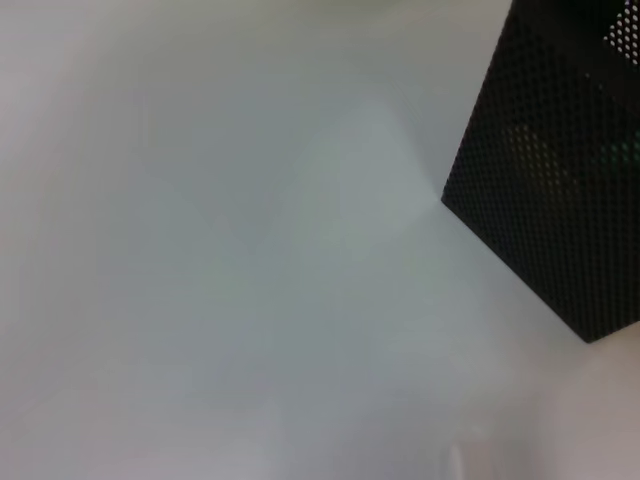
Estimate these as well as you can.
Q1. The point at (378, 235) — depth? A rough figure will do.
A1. Around 219 millimeters

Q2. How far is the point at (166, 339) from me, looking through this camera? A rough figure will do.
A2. Around 209 millimeters

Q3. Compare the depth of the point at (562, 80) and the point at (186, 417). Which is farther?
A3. The point at (186, 417)

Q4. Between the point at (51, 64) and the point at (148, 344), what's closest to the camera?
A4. The point at (148, 344)

